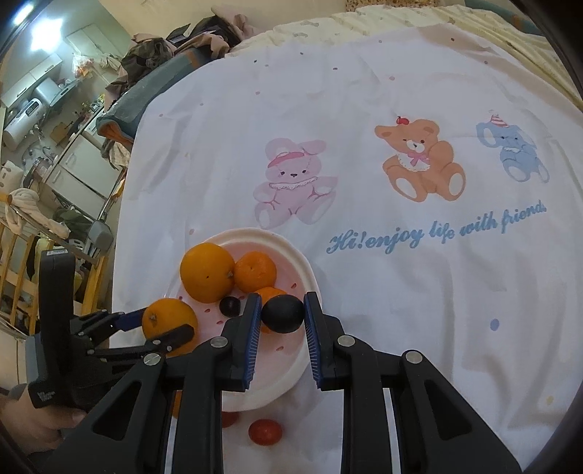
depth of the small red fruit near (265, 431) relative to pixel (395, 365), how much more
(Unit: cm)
roughly 8.0 centimetres
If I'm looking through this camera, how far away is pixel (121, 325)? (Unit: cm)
roughly 18.1 centimetres
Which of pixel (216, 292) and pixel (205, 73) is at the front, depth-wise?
pixel (216, 292)
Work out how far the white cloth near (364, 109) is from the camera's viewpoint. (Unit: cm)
roughly 27.9 centimetres
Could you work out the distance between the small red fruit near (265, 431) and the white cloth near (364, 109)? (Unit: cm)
roughly 41.4 centimetres
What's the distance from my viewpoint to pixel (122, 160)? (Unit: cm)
roughly 64.2 centimetres
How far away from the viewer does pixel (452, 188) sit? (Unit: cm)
roughly 18.6 centimetres
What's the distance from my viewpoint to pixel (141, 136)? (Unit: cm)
roughly 38.0 centimetres
